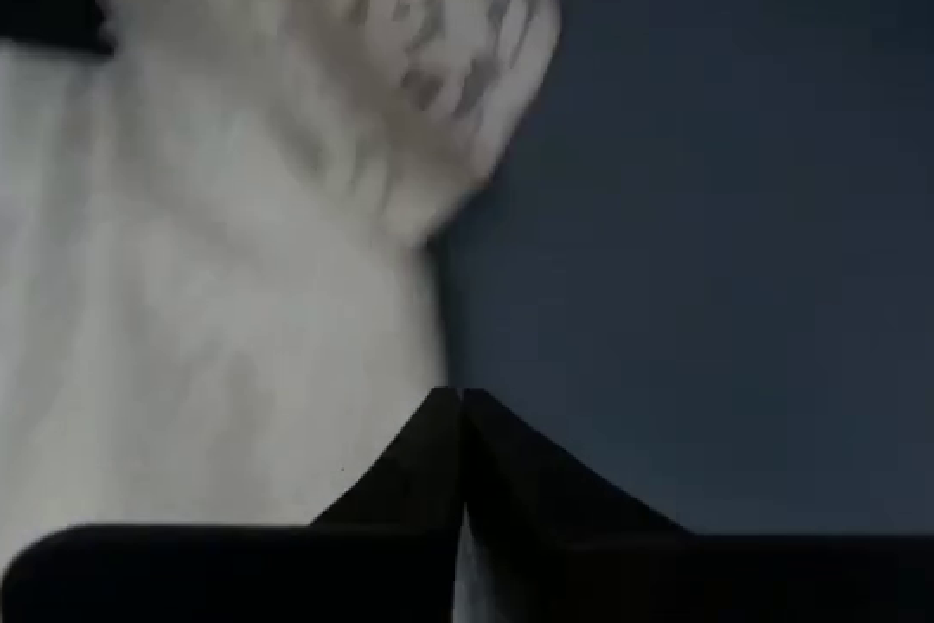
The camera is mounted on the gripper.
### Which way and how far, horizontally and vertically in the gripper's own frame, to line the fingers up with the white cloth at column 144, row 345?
Shift 12.3 centimetres to the left and 4.3 centimetres down.

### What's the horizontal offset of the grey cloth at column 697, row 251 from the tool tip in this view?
Probably 7.5 centimetres to the right.

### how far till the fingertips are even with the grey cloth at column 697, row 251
Estimated 6.3 centimetres.

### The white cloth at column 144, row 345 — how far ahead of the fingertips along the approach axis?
12.8 centimetres more.

